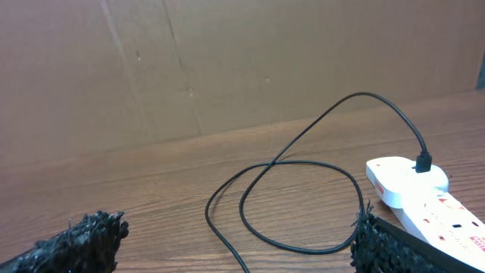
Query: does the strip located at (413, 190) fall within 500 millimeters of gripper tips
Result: Yes.
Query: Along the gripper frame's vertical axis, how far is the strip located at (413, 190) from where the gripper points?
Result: Down 97 millimeters.
